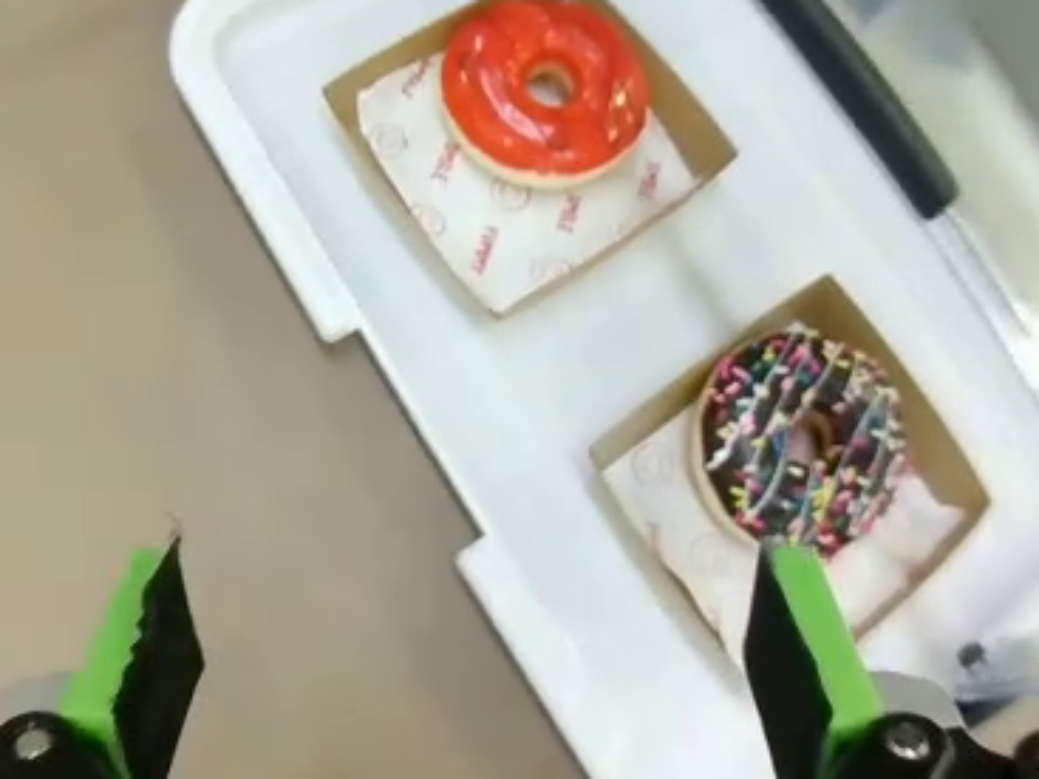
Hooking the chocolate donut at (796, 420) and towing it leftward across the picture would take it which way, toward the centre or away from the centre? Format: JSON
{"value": "toward the centre"}
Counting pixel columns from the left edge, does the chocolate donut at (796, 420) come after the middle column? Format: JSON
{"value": "yes"}
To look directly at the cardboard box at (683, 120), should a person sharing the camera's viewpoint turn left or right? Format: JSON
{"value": "right"}
